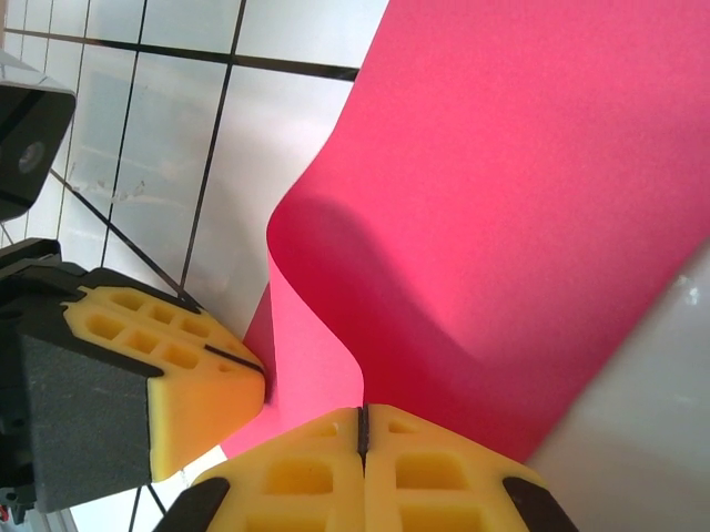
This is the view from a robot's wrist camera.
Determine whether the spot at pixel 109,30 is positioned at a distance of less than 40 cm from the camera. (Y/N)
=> Y
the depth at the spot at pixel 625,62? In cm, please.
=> Approx. 7.9 cm
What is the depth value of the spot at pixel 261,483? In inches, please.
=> Approx. 2.5 in
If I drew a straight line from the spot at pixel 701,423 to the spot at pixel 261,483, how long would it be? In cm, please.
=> Approx. 7.3 cm
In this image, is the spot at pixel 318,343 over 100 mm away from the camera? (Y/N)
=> Y
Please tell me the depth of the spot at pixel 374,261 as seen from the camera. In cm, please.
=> Approx. 12.0 cm
